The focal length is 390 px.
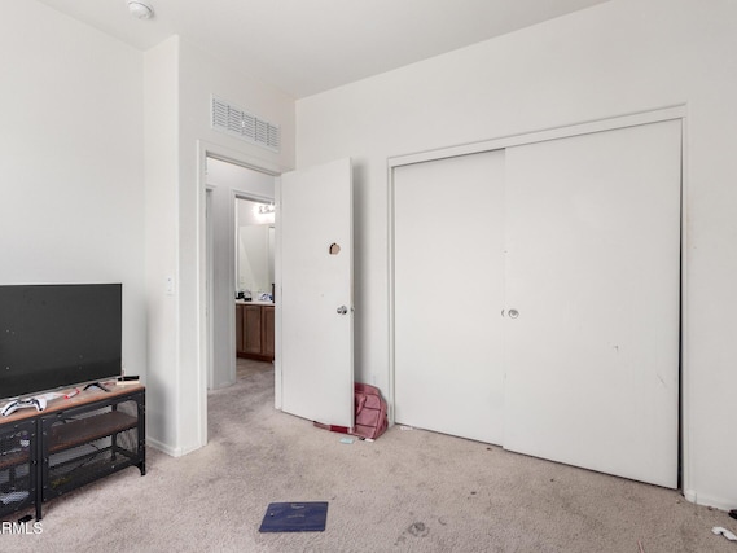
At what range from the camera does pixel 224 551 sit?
168cm

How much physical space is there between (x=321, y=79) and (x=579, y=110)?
6.29ft

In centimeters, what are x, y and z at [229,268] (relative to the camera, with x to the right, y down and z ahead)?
(-152, -9, 423)

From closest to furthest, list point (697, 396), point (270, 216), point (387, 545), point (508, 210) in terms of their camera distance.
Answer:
point (387, 545), point (697, 396), point (508, 210), point (270, 216)

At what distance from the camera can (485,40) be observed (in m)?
2.63

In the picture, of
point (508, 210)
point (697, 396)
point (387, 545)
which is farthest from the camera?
point (508, 210)

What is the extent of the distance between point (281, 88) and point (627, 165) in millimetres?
2635

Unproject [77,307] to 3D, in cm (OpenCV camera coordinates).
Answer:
(-164, 17, 216)

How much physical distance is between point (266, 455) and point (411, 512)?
42.2 inches

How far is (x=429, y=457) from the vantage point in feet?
8.34

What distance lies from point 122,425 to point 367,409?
162 cm

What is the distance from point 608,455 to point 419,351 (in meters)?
1.34

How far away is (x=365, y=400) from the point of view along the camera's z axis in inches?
119

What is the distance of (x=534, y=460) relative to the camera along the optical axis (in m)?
2.50

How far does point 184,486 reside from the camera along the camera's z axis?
2.18 metres

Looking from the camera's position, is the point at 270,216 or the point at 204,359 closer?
the point at 204,359

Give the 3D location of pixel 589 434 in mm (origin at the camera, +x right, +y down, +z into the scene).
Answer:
(1337, 954, 2360)

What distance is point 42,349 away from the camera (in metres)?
2.04

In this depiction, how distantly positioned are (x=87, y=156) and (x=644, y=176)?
3.34 meters

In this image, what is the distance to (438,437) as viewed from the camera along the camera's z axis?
287 centimetres

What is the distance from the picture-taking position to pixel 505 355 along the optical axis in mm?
2606

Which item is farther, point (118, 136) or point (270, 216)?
point (270, 216)

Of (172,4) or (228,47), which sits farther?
(228,47)
